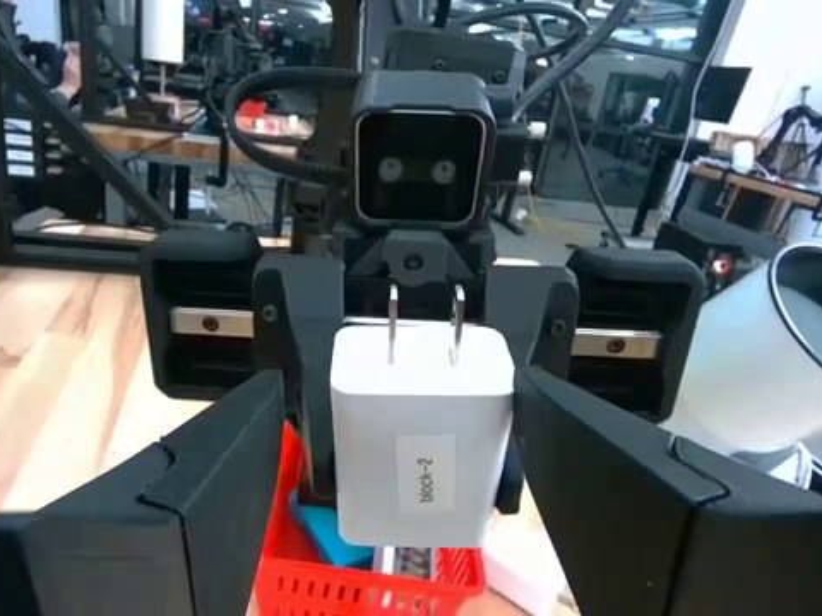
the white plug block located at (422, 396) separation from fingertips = 0.5 cm
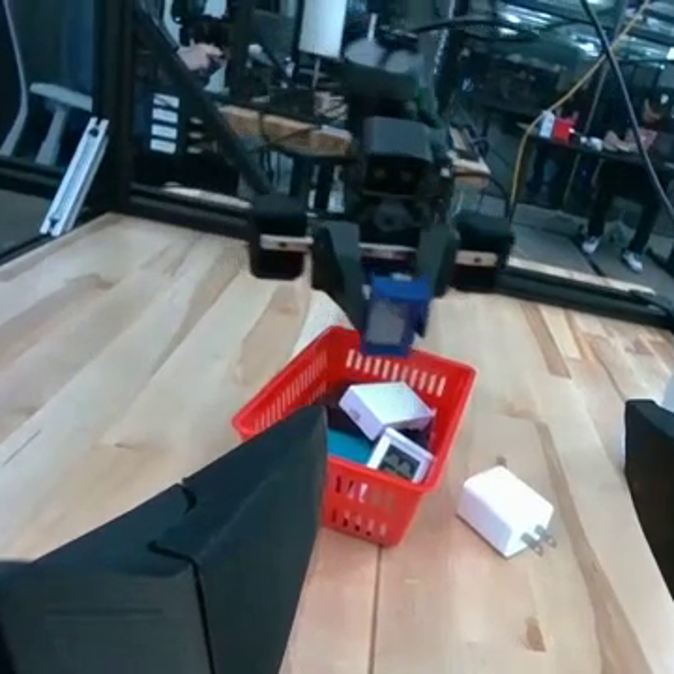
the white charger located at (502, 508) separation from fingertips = 26.1 cm
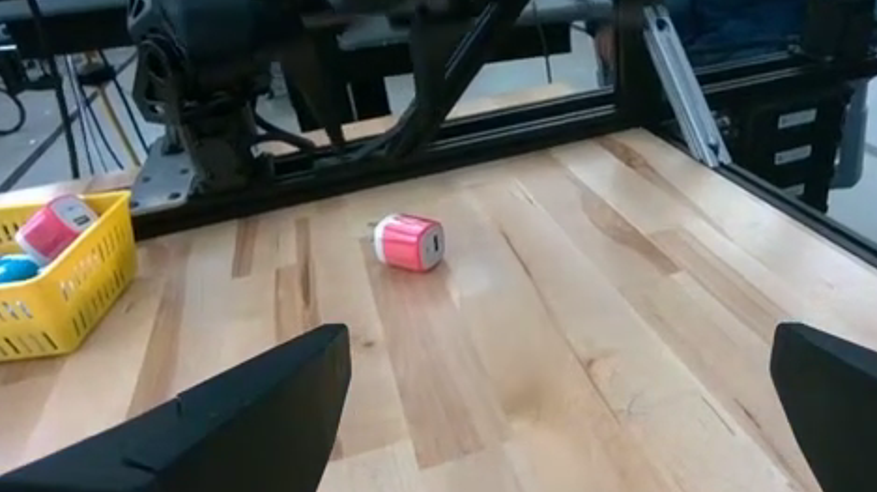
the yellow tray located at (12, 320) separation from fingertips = 35.1 cm
